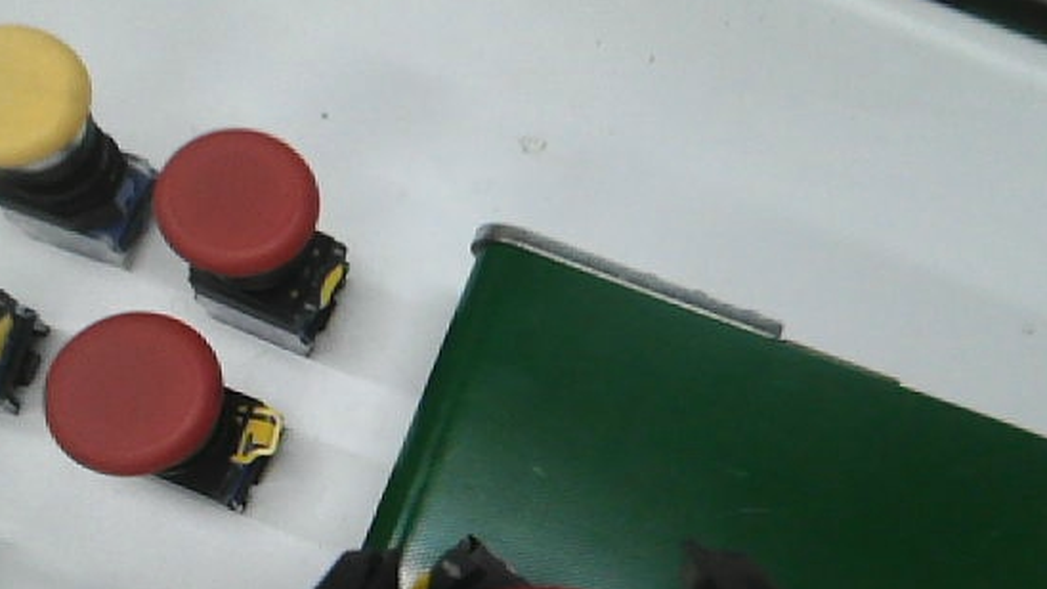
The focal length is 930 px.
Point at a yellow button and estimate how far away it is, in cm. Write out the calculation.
Location: (8, 88)
Opposite edges: (6, 25), (6, 167)
Size in the image = 167 - 25 = 142 px
True size ≈ 3.6 cm
Depth = focal length × true size / size in the image = 930 × 3.6 / 142 = 23.6 cm
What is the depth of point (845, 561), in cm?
22.5
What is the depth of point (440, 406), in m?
0.224
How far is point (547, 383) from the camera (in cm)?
22.7
